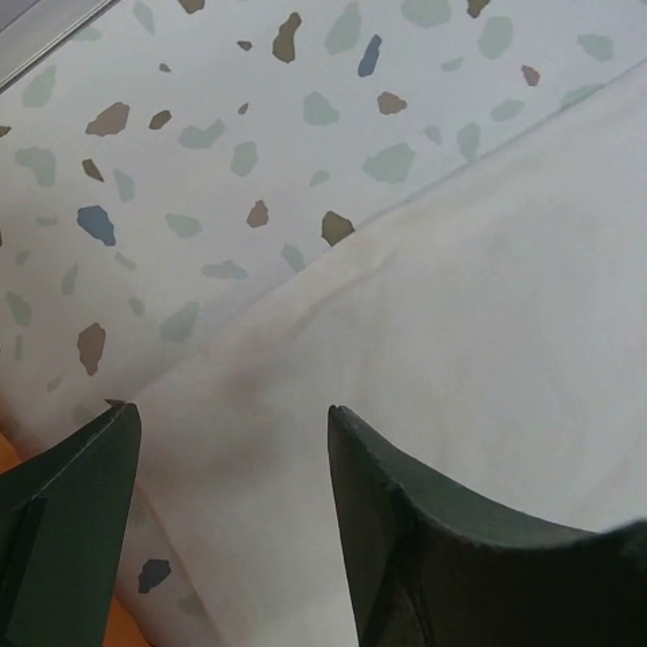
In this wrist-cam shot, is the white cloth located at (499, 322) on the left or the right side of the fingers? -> right
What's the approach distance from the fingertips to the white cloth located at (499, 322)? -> 54 mm
